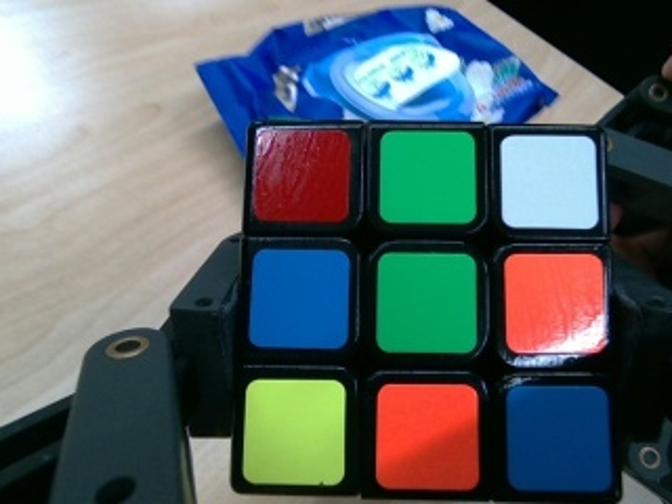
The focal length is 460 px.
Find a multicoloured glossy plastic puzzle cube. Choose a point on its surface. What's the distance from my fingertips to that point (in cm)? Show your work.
Where the fingertips would meet: at (398, 259), depth ≈ 11.2 cm
Multicoloured glossy plastic puzzle cube: at (425, 351), depth ≈ 7.4 cm
Ahead = object depth - fingertip depth = 7.4 - 11.2 = -3.8 cm
Right of the fingertips ≈ 0.1 cm
Down from the fingertips ≈ 1.4 cm
Total distance = √(ahead² + right² + down²) = √((-3.8)² + 0.1² + 1.4²) = 4.1 cm
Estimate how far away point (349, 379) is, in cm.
7.4
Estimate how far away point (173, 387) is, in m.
0.06
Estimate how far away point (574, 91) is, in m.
0.42
